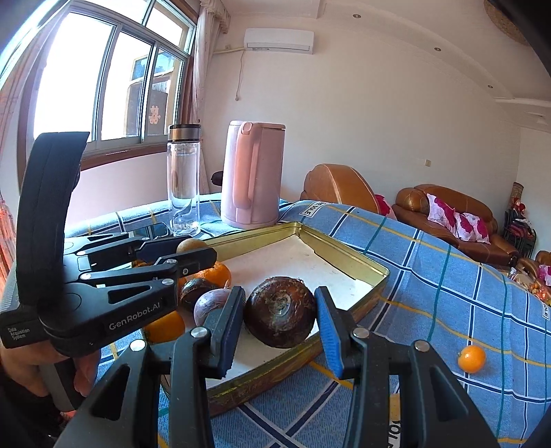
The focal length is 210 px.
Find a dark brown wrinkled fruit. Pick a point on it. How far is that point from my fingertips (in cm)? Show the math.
Where the fingertips would meet: pixel (279, 295), depth: about 12.9 cm
Dark brown wrinkled fruit: pixel (280, 312), depth: about 10.5 cm
Forward = object depth - fingertip depth = 10.5 - 12.9 = -2.4 cm
Right of the fingertips: about 0.0 cm
Down from the fingertips: about 0.3 cm
Total distance = sqrt(forward^2 + right^2 + down^2) = sqrt((-2.4)^2 + 0.0^2 + 0.3^2) = 2.4 cm
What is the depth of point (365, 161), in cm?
230.5
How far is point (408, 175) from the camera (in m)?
2.295
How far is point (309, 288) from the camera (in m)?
0.285
